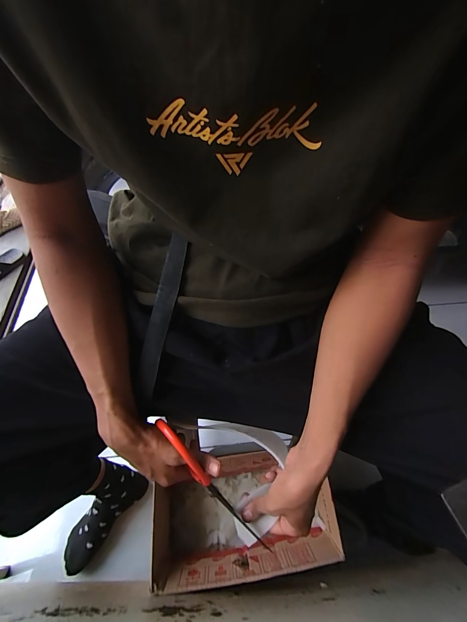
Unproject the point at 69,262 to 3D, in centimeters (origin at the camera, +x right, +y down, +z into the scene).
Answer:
(-16.5, -4.9, 28.6)

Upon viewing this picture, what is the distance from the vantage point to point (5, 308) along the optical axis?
102.3 centimetres

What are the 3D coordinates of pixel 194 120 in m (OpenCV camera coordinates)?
(-0.026, -0.126, 0.188)

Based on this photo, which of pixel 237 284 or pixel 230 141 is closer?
pixel 230 141

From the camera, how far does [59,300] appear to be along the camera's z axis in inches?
11.36

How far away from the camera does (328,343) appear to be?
11.99 inches

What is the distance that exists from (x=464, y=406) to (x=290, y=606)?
13.61 inches

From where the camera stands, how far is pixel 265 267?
26.4 centimetres

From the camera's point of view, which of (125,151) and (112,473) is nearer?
(125,151)

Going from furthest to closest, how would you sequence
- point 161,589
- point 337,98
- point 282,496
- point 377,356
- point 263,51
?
point 161,589 > point 282,496 > point 377,356 > point 337,98 > point 263,51

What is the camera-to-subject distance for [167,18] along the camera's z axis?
14.5 cm

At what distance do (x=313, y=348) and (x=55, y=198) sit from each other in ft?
1.011

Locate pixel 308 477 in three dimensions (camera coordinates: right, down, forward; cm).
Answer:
(8.2, 18.0, 30.7)

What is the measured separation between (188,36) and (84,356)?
0.924ft

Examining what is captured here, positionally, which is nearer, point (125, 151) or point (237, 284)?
point (125, 151)

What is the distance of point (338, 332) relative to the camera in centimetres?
29.6

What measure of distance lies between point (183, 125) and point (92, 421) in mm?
361

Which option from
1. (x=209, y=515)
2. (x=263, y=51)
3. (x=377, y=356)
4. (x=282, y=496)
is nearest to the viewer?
(x=263, y=51)

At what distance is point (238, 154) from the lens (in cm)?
20.6

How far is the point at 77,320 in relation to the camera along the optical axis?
0.294m

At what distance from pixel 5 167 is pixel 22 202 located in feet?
0.137

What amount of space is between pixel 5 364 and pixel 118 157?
0.914 ft

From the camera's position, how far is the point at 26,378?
1.038ft
